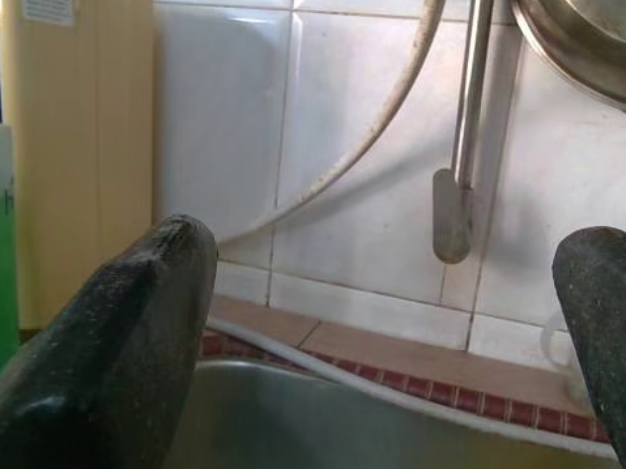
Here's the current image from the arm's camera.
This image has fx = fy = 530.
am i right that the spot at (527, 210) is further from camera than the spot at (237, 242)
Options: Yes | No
No
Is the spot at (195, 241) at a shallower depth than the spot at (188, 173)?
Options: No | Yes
Yes
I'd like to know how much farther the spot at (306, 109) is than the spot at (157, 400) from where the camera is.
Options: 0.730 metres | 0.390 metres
0.390 metres
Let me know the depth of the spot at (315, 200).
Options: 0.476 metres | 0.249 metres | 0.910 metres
0.476 metres
